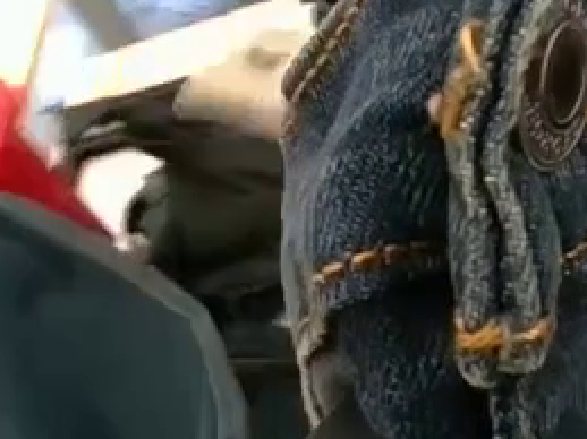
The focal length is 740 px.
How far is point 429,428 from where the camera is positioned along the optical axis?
0.241 ft

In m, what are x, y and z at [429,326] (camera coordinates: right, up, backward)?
(0.015, -0.012, -0.077)

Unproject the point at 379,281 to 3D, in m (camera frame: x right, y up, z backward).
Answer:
(0.009, -0.007, -0.079)

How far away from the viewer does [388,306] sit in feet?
0.259

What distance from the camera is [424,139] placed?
0.254 feet

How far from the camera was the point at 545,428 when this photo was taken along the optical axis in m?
0.073

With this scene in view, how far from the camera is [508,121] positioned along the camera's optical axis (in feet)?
0.239

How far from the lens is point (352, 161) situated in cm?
8.0

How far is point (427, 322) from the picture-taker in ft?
0.254

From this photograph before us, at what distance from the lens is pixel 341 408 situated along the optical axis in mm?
83

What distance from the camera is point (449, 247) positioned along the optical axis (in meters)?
0.075

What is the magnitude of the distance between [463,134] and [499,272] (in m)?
0.014

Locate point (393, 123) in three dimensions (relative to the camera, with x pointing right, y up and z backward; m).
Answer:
(0.011, 0.010, -0.078)
